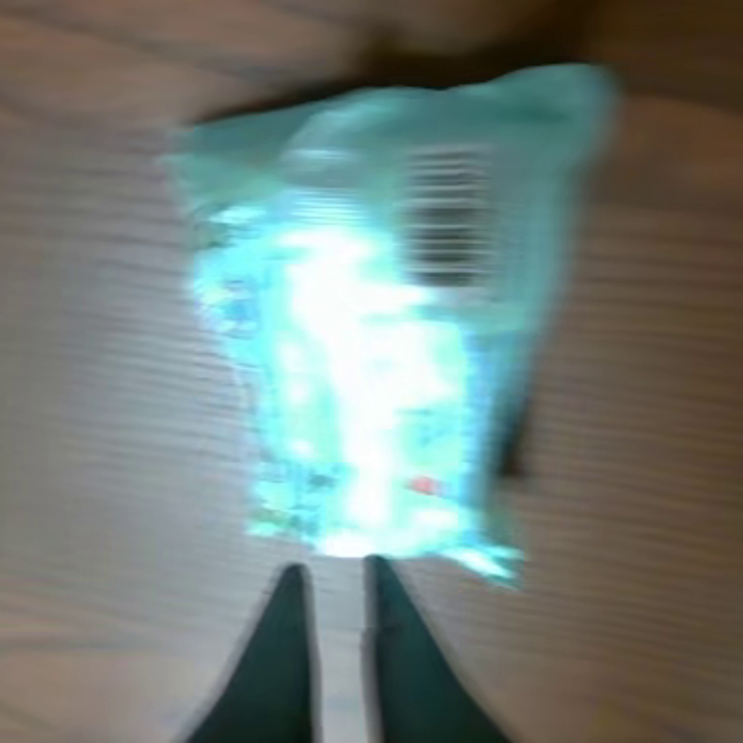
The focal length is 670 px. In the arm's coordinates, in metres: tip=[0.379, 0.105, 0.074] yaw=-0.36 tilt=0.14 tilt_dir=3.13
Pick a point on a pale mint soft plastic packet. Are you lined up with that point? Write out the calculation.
Pale mint soft plastic packet: pixel (382, 199)
Spot straight below the gripper: (352, 427)
Error right in the image: about 0.005 m
Error up in the image: about 0.048 m
Image right, in the arm's axes = (cos(yaw), sin(yaw)) = (cos(-0.36), sin(-0.36)) = (0.936, -0.352)
Image up, in the arm's axes = (-sin(yaw), cos(yaw)) = (0.352, 0.936)
Move = error right * image right + error up * image up = 0.005 * (0.936, -0.352) + 0.048 * (0.352, 0.936) = (0.022, 0.043) m
Target = tip + move = (0.379, 0.105) + (0.022, 0.043) = (0.401, 0.148) m
Distance to move = sqrt(0.022^2 + 0.043^2) = 0.048 m
Lined up (within 0.02 m)? 0.048 >= 0.02, so no
